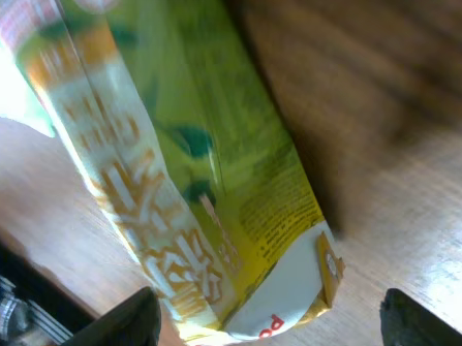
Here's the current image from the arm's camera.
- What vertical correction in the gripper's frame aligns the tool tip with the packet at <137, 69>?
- up by 62 millimeters
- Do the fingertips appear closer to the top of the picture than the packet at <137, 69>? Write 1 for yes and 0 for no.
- 0
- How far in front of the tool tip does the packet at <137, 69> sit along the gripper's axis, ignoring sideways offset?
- 15 millimeters
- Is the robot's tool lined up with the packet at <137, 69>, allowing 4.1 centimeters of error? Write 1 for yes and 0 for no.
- 0
